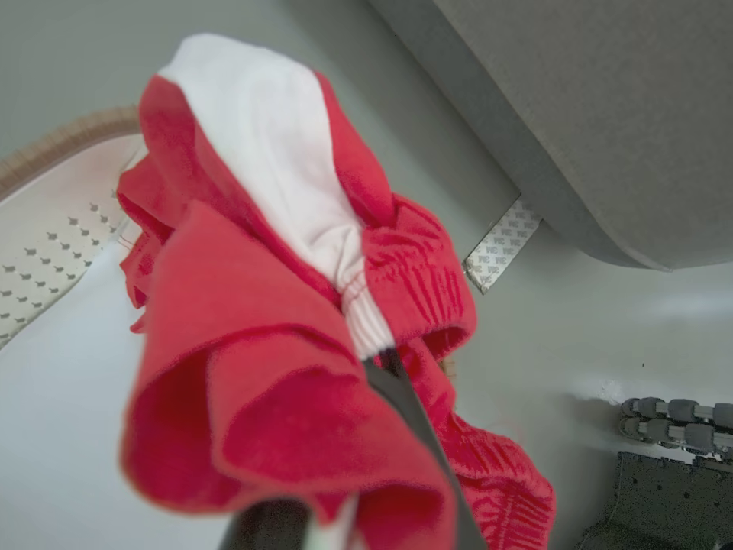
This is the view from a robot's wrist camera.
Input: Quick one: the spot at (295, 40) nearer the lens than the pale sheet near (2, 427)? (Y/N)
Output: N
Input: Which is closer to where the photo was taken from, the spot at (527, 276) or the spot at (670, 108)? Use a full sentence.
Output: The spot at (527, 276) and the spot at (670, 108) differ in depth, and the closer of them is the spot at (670, 108).
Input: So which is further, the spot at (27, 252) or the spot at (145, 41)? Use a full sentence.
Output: Between the spot at (27, 252) and the spot at (145, 41), the object deeper in the scene is the spot at (145, 41).
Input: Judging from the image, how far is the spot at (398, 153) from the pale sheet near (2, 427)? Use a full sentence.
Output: The distance from the spot at (398, 153) to the pale sheet near (2, 427) is 39.1 cm.
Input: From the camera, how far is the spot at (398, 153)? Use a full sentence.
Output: The distance from the camera to the spot at (398, 153) is 40.2 cm.
